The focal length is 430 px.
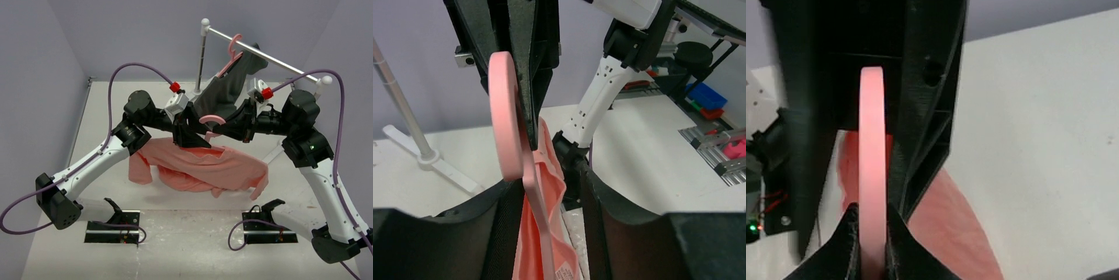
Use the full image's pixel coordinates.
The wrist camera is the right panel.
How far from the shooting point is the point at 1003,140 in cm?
71.0

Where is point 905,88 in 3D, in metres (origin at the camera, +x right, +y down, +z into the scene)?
(-0.011, -0.020, 0.170)

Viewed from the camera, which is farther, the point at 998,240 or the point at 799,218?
the point at 998,240

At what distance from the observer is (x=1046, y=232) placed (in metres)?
0.603

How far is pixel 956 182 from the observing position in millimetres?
662

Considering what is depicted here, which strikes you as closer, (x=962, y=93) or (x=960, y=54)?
(x=960, y=54)

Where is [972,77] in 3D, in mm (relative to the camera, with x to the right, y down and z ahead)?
(71, -114, 808)

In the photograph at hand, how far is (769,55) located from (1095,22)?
644mm

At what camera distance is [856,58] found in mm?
192

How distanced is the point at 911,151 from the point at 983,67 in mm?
675

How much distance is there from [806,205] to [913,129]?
54 mm

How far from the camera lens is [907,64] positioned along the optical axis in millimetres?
168

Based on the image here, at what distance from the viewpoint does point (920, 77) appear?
16.8 centimetres

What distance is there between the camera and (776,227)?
620mm

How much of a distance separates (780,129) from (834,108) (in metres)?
0.392

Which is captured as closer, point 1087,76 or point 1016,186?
point 1016,186

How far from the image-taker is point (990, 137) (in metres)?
0.715
